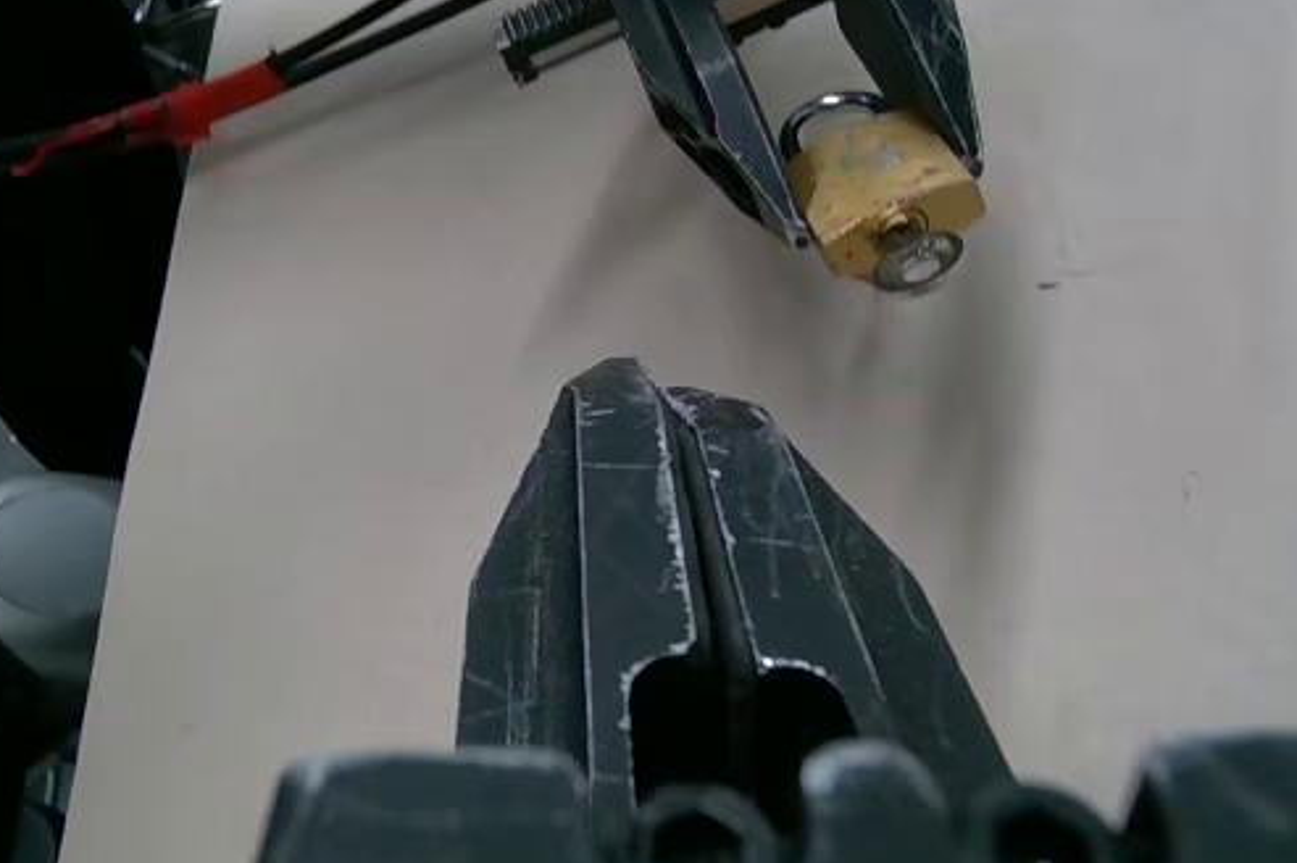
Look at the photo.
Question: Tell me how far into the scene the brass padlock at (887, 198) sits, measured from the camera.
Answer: approx. 151mm

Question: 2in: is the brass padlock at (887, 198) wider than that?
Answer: no

